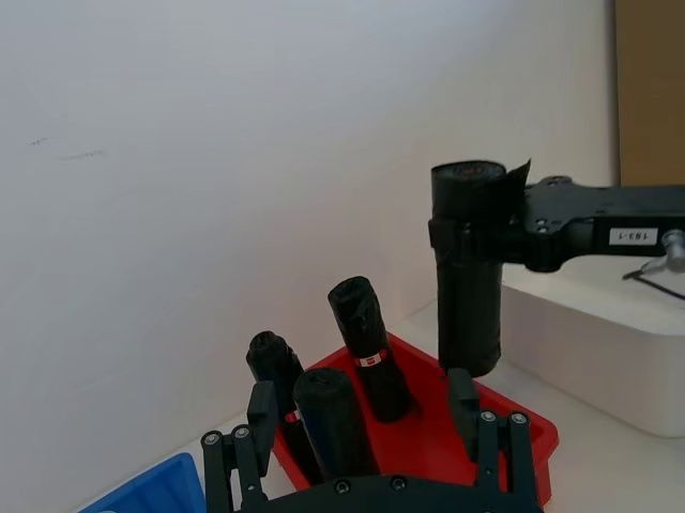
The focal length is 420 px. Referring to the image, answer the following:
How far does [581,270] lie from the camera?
56.2cm

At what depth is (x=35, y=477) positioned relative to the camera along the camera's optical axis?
440 mm

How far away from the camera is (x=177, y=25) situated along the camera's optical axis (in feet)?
1.42

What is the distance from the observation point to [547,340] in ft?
1.33

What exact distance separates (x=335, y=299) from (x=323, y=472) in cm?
15.1

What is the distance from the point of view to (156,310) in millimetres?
470

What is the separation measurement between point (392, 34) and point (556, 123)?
359 mm

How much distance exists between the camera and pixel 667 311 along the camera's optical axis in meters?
0.48

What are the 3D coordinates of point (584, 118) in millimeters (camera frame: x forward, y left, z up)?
(764, -439, 242)

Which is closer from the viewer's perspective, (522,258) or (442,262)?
(522,258)

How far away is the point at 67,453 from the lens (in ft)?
1.48

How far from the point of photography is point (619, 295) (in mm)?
525

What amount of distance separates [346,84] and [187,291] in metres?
0.32

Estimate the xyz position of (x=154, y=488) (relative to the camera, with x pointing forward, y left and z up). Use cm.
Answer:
(38.2, 17.3, -21.8)

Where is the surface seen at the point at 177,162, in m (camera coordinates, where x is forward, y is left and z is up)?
(0.454, 0.180, 0.095)

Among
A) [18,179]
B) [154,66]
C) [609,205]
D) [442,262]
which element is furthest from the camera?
[154,66]

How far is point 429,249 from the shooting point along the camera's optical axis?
2.112 ft

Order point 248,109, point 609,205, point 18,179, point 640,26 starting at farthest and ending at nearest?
point 640,26 → point 248,109 → point 18,179 → point 609,205

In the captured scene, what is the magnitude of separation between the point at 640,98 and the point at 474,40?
35.5 cm

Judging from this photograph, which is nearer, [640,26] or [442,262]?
[442,262]

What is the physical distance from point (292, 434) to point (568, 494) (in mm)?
232

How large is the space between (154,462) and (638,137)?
0.93 meters

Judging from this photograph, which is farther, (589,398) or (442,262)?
(589,398)
